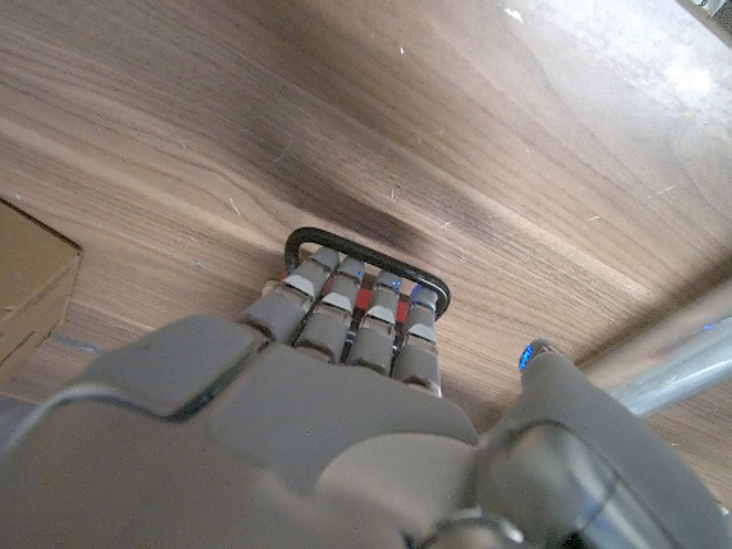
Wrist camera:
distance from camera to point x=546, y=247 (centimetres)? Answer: 21.6 cm.
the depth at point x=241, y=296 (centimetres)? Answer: 30.3 cm.
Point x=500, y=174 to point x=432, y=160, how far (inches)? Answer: 1.6 in.
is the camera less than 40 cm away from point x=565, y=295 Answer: Yes.
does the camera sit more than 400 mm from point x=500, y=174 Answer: No.
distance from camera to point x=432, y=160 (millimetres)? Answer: 194 mm.
